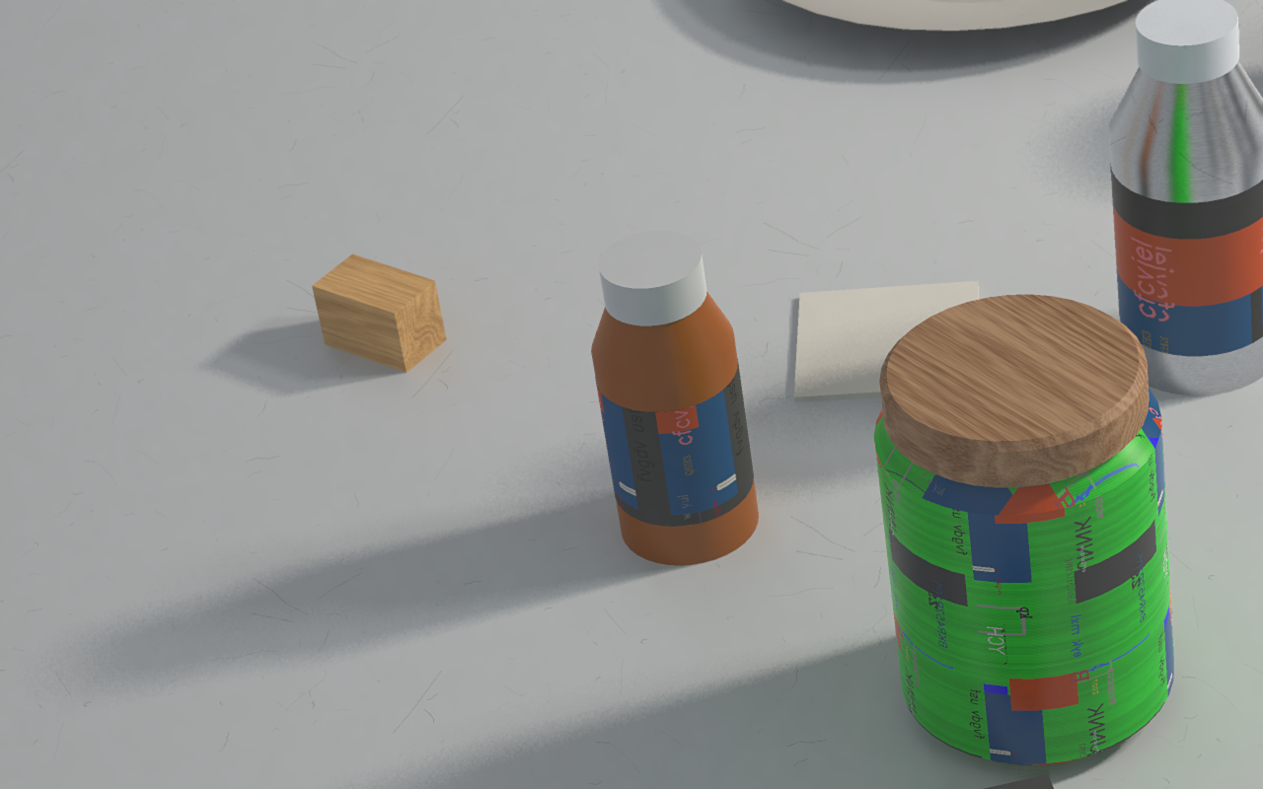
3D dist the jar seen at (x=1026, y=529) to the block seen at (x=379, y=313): 30.8 cm.
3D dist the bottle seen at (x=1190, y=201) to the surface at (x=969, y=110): 20.5 cm.
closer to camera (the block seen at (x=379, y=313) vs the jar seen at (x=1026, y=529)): The jar.
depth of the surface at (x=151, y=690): 102.6 cm.
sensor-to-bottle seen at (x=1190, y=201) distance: 103.6 cm.
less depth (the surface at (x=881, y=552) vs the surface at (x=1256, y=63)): The surface at (x=881, y=552).
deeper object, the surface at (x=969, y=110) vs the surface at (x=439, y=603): The surface at (x=969, y=110).
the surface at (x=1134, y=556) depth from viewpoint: 91.4 cm.
